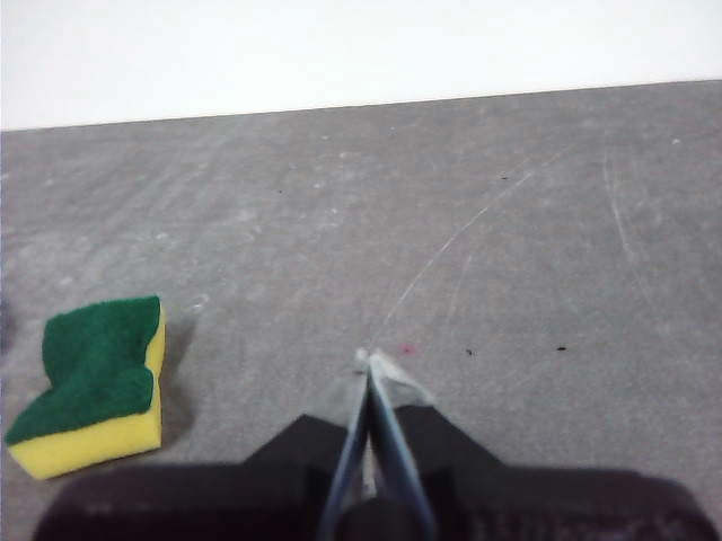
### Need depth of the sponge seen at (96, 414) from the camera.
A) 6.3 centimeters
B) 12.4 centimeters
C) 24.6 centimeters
C) 24.6 centimeters

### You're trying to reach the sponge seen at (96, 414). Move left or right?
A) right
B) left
B) left

